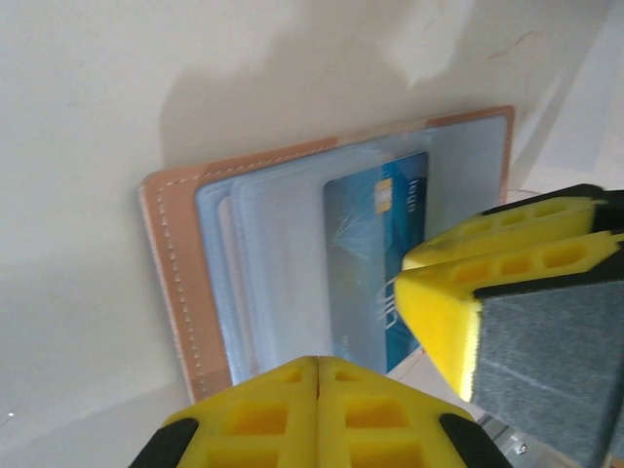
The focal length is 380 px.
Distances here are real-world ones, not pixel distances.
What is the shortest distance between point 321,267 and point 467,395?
55 mm

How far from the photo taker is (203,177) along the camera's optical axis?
9.3 cm

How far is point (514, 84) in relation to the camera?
0.563 ft

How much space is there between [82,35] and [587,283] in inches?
4.60

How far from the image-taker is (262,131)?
10.3cm

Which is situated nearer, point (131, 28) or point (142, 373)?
point (131, 28)

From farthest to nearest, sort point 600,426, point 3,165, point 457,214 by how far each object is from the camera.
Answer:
point 457,214, point 600,426, point 3,165

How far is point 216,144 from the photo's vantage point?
9.6 centimetres

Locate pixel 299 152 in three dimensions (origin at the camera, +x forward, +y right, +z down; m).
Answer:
(0.109, -0.004, -0.023)

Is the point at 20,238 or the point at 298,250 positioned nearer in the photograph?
the point at 20,238

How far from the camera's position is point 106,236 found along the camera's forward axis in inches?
3.39

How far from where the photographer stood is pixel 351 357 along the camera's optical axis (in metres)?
0.135

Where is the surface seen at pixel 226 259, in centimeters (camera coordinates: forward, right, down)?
(9.7, -2.2, 0.7)

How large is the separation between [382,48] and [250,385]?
10.5 cm

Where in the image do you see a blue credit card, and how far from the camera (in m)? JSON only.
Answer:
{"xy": [375, 258], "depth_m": 0.130}

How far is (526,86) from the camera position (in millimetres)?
178

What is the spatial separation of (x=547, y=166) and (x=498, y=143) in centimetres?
7.2

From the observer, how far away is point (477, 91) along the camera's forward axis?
15.6cm
